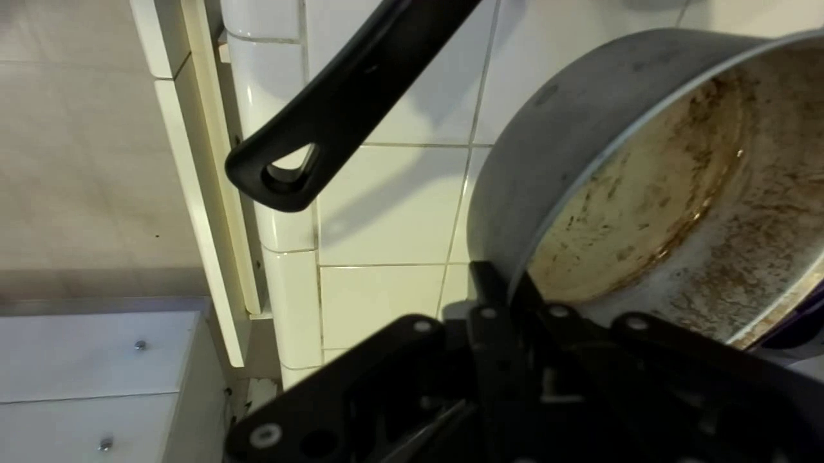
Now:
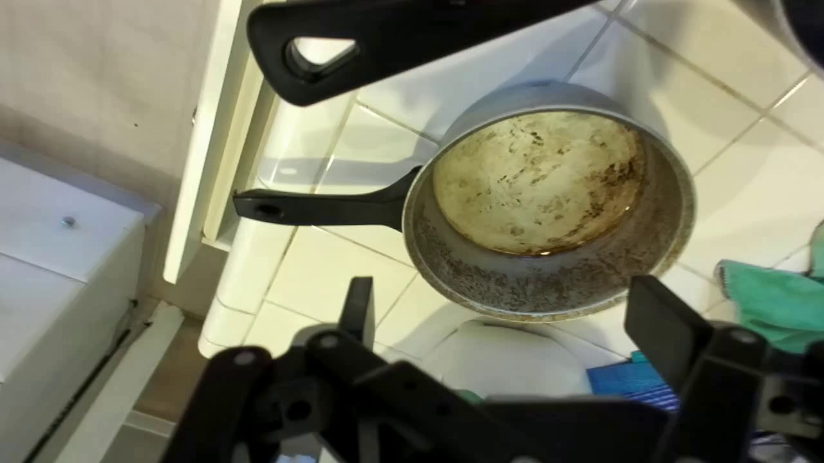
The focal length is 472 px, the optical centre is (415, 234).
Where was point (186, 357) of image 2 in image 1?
hidden
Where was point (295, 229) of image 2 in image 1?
[318, 275]
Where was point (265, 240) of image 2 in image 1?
[298, 297]
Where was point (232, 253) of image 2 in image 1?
[275, 320]
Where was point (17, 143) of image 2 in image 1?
[68, 297]
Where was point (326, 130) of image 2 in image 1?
hidden
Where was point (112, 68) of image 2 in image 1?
[115, 196]
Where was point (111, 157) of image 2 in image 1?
[150, 273]
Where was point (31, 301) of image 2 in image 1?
[140, 428]
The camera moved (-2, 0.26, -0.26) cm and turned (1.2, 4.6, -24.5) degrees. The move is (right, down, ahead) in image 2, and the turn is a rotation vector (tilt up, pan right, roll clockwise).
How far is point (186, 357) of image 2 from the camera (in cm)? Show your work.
In image 1: hidden, so can't triangulate
Depth ≈ 212.2 cm
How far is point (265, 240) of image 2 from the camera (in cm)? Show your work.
In image 1: (298, 297)
Lens distortion: small
Without the rotation = (298, 297) rotated by (-1.2, -4.6, 24.5) degrees = (239, 245)
Parallax in x = 239 − 265 = -26 px
Pixels from centre = 239 − 415 = -176 px
Depth = (focal length × move right − pixels from centre × move ahead) ÷ parallax = (472 × (-2) − (-176) × (-0.26)) ÷ (-26) = (-944 − 45.76) ÷ (-26) = -989.76 ÷ (-26) = 38.1 cm
